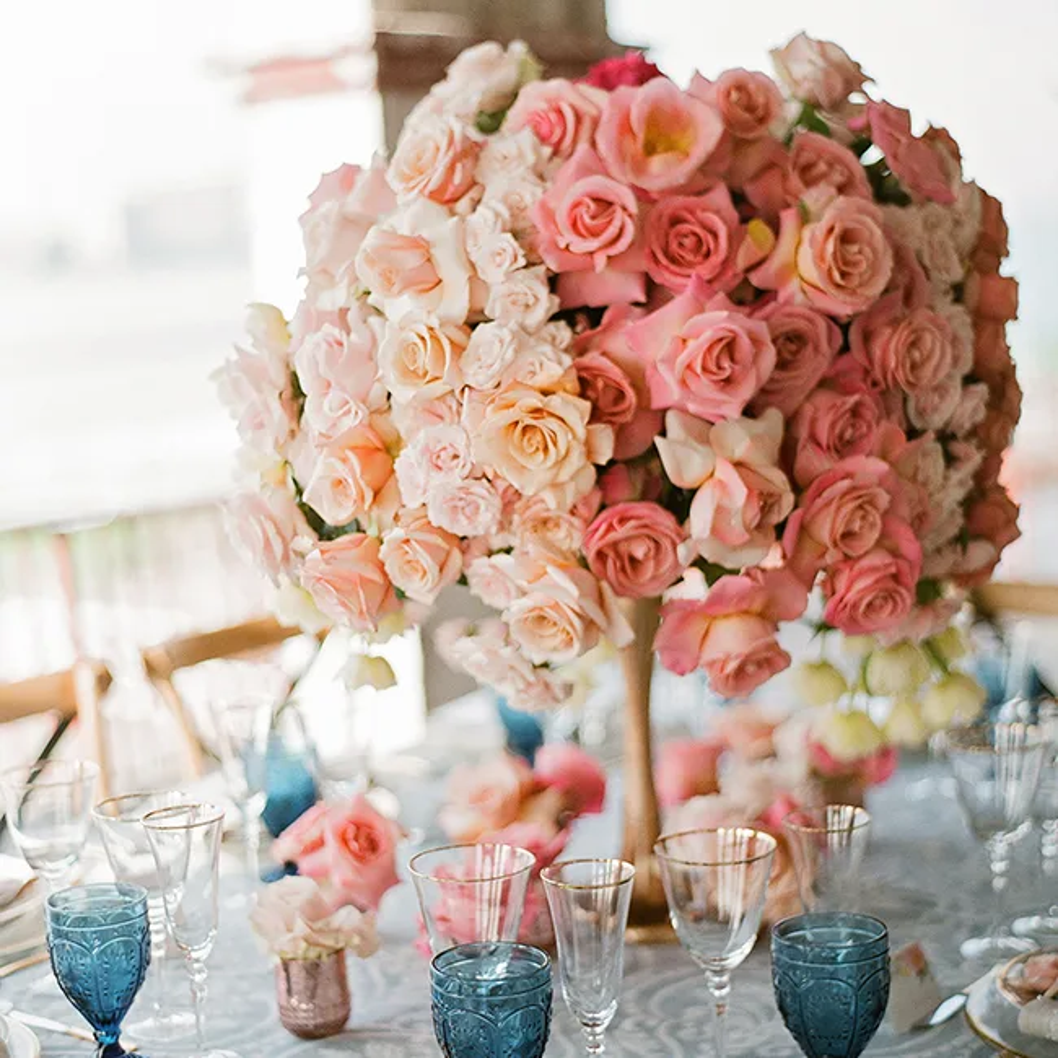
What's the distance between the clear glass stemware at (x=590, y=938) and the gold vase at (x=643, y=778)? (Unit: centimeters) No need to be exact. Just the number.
48
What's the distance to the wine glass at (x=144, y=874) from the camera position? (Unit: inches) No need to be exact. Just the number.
78
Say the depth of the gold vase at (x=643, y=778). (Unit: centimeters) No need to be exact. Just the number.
224
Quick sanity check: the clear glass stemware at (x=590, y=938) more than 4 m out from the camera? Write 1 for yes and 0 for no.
0
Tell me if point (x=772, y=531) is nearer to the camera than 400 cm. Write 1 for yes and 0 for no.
1
